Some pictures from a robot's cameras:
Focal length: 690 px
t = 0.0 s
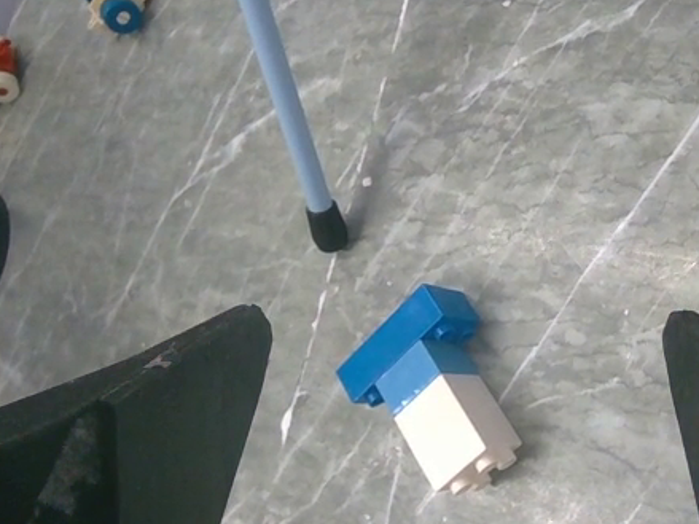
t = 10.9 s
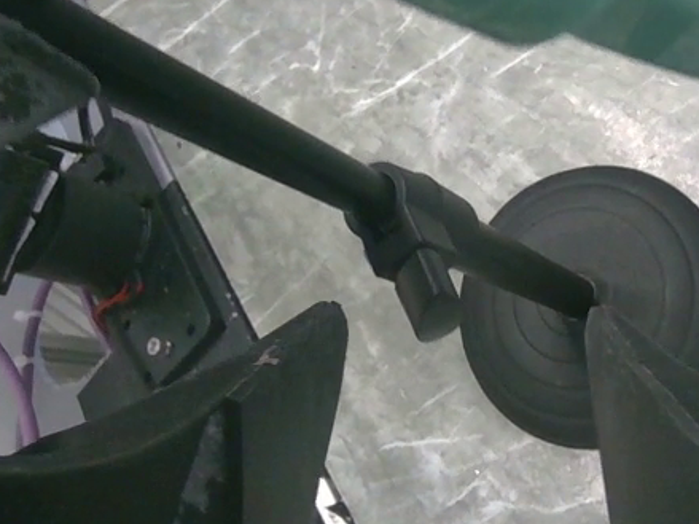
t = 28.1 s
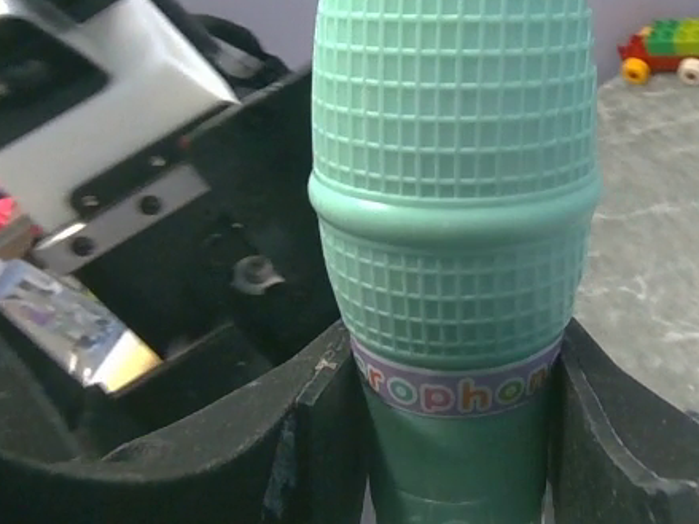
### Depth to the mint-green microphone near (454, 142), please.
Approx. 8.2 centimetres.

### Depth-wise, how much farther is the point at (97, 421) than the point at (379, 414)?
Approx. 7.9 centimetres.

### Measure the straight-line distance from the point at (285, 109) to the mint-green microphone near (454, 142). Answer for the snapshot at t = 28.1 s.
Approx. 10.1 centimetres.

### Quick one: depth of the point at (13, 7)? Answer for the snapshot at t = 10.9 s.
Approx. 10.2 centimetres.

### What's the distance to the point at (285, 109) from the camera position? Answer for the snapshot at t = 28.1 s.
Approx. 17.7 centimetres.

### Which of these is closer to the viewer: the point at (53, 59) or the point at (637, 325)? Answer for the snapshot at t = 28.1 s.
The point at (53, 59).

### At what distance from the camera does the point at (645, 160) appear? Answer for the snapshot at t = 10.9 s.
Approx. 27.3 centimetres.

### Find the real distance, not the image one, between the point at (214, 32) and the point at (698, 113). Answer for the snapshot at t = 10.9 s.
Approx. 33.5 centimetres.

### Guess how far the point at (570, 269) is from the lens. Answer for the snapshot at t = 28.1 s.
Approx. 9.7 centimetres.

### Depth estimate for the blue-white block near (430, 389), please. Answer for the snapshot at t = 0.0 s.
Approx. 30.1 centimetres.

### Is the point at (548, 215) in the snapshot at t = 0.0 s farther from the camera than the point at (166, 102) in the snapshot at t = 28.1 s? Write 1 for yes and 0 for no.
1

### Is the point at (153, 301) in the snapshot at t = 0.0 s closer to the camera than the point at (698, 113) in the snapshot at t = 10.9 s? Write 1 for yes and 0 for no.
0

